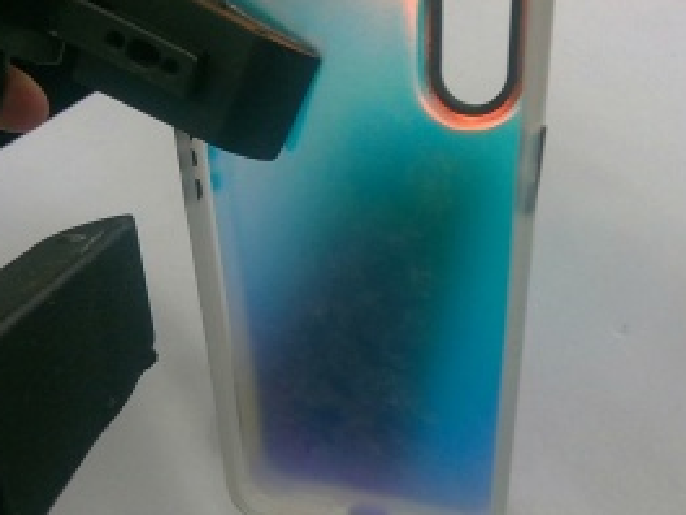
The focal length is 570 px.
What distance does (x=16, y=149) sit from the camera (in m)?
0.415

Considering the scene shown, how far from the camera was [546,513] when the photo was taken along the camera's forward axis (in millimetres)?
183

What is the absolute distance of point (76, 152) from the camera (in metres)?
0.392

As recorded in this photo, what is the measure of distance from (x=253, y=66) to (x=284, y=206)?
3.3 cm

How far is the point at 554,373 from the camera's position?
0.211 metres

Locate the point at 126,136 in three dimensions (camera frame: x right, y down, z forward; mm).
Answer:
(-144, -81, 388)

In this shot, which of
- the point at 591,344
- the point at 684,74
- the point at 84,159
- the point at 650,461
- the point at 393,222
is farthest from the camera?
the point at 84,159

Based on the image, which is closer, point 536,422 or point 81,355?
point 81,355

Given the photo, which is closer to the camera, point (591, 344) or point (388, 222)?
point (388, 222)

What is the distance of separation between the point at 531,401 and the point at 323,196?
0.433ft

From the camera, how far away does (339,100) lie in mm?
113

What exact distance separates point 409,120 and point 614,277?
0.524 ft

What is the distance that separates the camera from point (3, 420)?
2.51 inches

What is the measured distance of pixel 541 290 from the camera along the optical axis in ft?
0.770

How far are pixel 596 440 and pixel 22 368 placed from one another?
185mm

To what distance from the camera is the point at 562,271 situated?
0.237 metres

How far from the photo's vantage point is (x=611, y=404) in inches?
7.81

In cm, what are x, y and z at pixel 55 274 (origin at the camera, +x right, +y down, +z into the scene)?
(-3.6, 0.2, 7.3)

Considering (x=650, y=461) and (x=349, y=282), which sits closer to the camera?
(x=349, y=282)

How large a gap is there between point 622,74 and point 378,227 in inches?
10.12

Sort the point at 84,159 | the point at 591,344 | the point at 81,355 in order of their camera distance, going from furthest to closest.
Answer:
1. the point at 84,159
2. the point at 591,344
3. the point at 81,355

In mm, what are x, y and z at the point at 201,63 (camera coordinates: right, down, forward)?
(-25, -34, 101)
